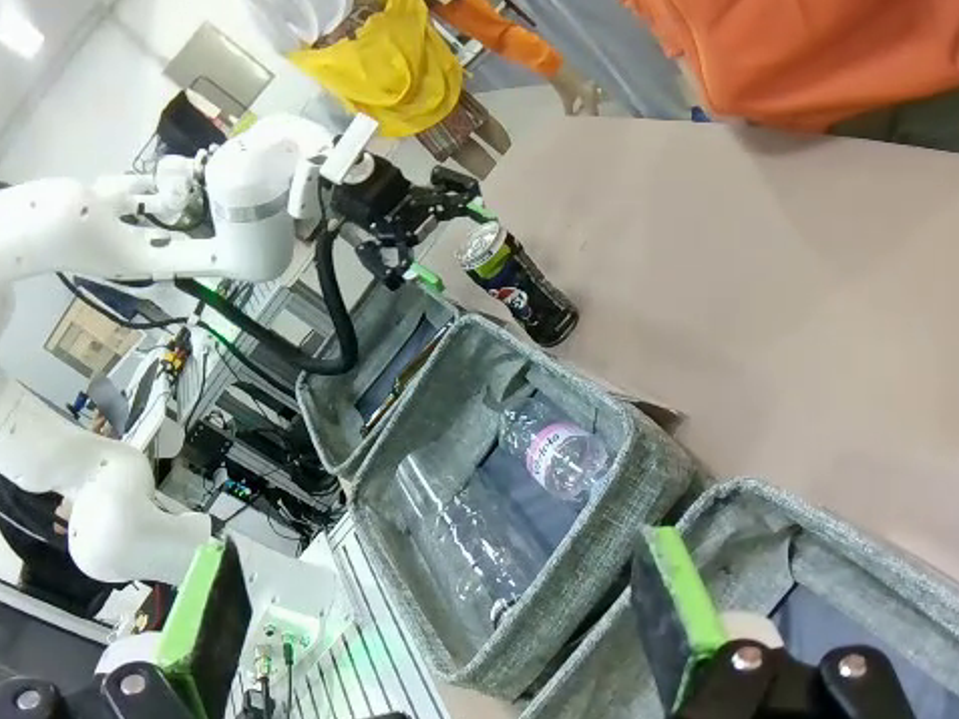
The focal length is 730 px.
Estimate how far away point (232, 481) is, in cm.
259.9
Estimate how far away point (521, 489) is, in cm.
62.0
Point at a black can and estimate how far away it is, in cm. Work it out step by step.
Position in the image: (515, 282)
Edge pixels: (471, 237), (569, 335)
Size in pixels = √((569 - 471)² + (335 - 237)²) = 139 px
Real size ≈ 14.1 cm
Distance = focal length · real size / size in pixels = 730 · 14.1 / 139 = 74.1 cm
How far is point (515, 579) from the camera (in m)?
0.55
